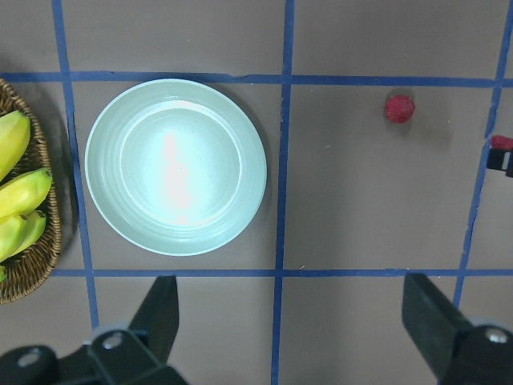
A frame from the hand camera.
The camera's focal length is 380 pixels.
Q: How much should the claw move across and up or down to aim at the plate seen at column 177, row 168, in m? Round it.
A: left by 0.11 and up by 0.01
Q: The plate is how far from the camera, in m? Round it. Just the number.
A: 0.43
